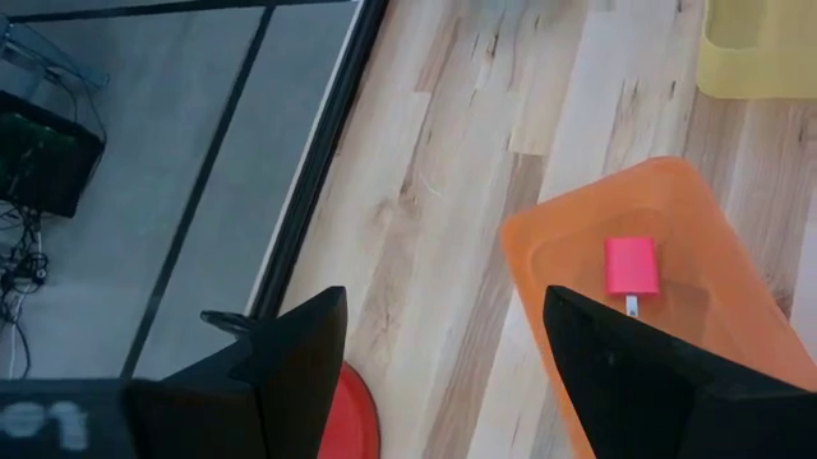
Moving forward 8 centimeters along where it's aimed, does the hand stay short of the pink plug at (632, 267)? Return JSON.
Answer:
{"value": true}
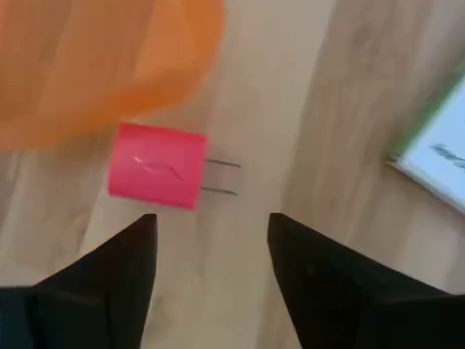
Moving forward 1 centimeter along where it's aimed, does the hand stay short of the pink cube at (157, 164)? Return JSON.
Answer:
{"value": true}
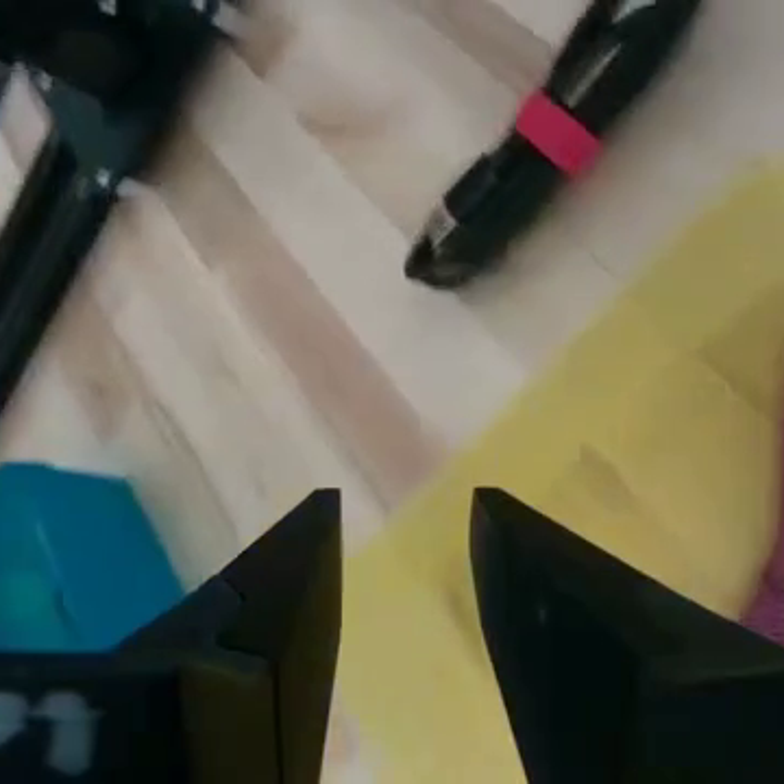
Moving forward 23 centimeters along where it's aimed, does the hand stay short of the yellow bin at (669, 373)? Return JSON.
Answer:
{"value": false}
